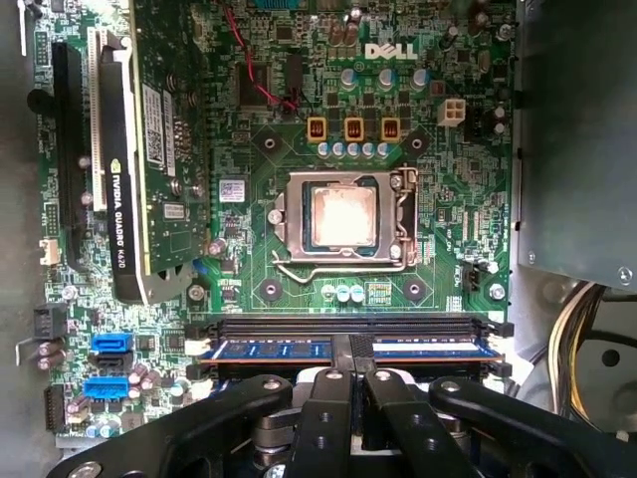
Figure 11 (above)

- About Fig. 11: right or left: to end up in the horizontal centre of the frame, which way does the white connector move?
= left
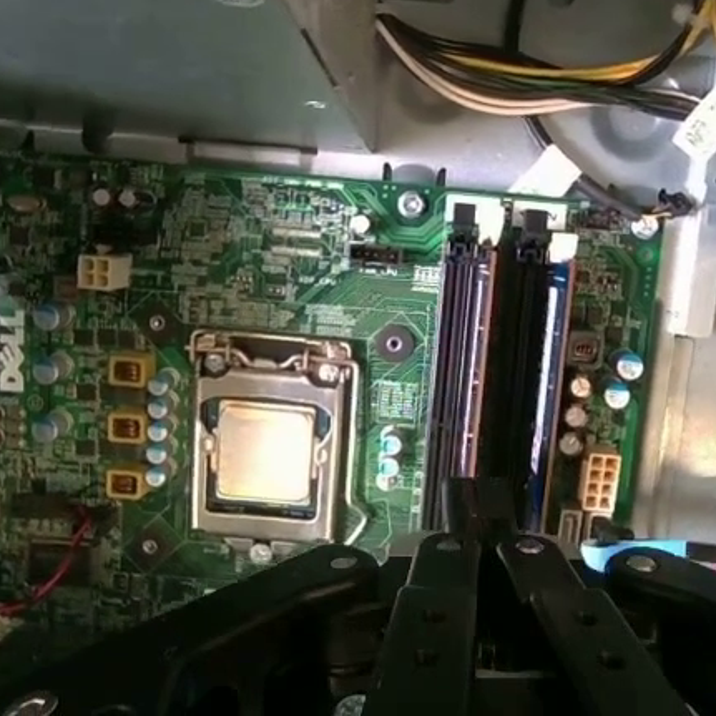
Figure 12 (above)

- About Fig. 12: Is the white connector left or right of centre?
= left
